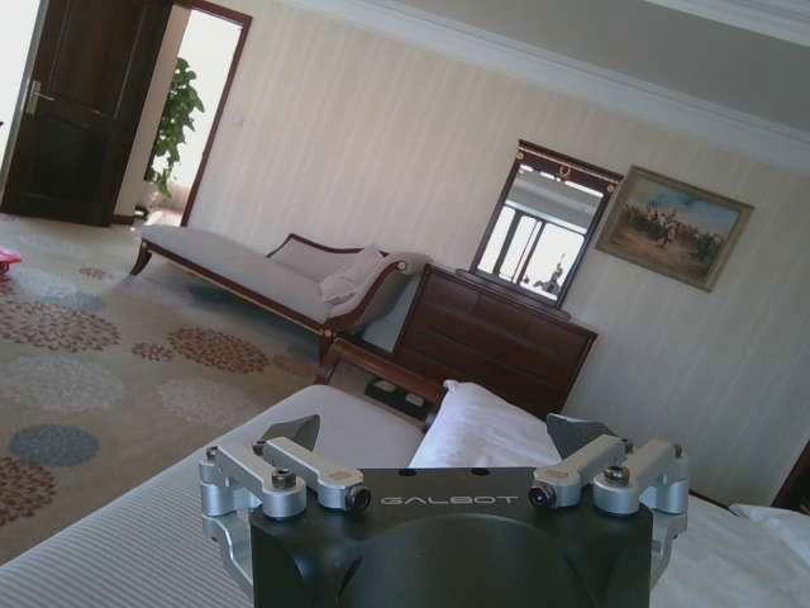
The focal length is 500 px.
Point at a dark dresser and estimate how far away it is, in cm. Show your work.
Pixel: (473, 332)
Edges: (410, 310), (576, 375)
Apparent size = √((576 - 410)² + (375 - 310)²) = 178 px
Real size ≈ 113.4 cm
Depth = focal length · real size / apparent size = 500 · 113.4 / 178 = 318.5 cm
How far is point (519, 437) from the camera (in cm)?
146.6
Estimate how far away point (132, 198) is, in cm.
474.1
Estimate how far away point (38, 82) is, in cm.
353.1
